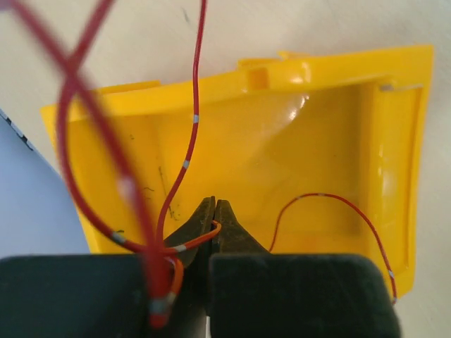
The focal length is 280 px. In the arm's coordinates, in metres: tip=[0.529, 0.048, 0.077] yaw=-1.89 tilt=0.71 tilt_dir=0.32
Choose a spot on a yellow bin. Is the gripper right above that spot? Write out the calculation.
Yellow bin: at (293, 124)
Going straight down, the gripper lands at: (251, 175)
Offset right in the picture: about 0.026 m
Offset up in the picture: about 0.036 m
Picture right, in the arm's axes = (cos(yaw), sin(yaw)) = (cos(-1.89), sin(-1.89)) = (-0.314, -0.949)
Picture up, in the arm's axes = (-sin(yaw), cos(yaw)) = (0.949, -0.314)
Move = offset right * picture right + offset up * picture up = 0.026 * (-0.314, -0.949) + 0.036 * (0.949, -0.314) = (0.026, -0.036) m
Target = tip + move = (0.529, 0.048) + (0.026, -0.036) = (0.555, 0.012) m
Length of the move = sqrt(0.026^2 + (-0.036)^2) = 0.044 m
Lined up (within 0.02 m)? 0.044 >= 0.02, so no
